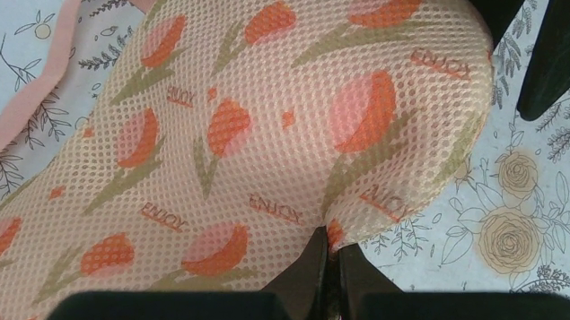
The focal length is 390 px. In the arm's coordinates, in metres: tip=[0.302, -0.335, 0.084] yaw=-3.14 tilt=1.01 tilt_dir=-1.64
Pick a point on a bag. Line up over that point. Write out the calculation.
Bag: at (287, 120)
Spot straight below the gripper: (321, 233)
Error right in the image ≈ -0.019 m
Error up in the image ≈ 0.039 m
Image right, in the arm's axes = (cos(yaw), sin(yaw)) = (cos(-3.14), sin(-3.14)) = (-1.000, -0.002)
Image up, in the arm's axes = (-sin(yaw), cos(yaw)) = (0.002, -1.000)
Move = error right × image right + error up × image up = -0.019 × (-1.000, -0.002) + 0.039 × (0.002, -1.000) = (0.019, -0.039) m
Target = tip + move = (0.302, -0.335) + (0.019, -0.039) = (0.321, -0.374) m
Distance to move = √(0.019² + (-0.039)²) = 0.043 m
Lined up already (within 0.02 m)? 0.043 ≥ 0.02, so no
